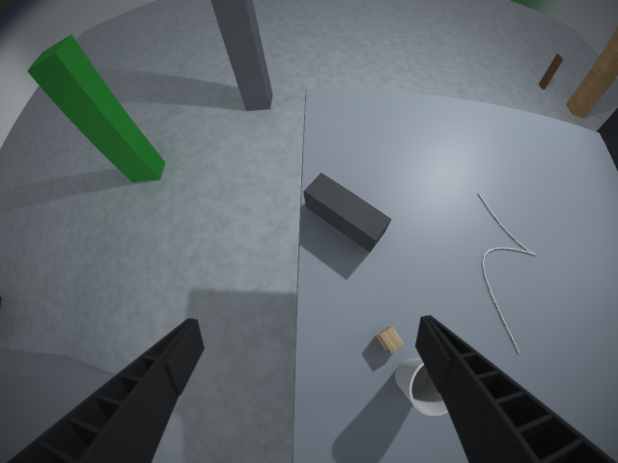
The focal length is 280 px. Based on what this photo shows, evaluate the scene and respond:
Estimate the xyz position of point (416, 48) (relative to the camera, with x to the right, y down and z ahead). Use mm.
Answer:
(878, -1493, 1841)

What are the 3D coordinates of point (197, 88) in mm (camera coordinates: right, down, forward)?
(-826, -1062, 1786)

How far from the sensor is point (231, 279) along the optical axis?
49.21 inches

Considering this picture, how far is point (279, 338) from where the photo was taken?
1.141 metres

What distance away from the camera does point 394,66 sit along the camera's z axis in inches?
68.81

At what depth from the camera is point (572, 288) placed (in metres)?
0.363

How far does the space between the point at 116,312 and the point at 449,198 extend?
1.562 meters

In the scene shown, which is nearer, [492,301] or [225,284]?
[492,301]

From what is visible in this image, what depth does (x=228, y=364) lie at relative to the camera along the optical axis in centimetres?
110.7

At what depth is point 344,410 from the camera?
0.338m

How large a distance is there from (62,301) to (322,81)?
2.228 metres

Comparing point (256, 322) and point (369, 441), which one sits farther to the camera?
point (256, 322)

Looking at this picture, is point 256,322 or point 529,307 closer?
point 529,307

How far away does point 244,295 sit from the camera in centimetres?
121.9

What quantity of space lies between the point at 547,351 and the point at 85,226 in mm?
2174

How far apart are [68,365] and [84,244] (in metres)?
0.766

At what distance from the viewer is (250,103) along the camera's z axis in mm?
1574
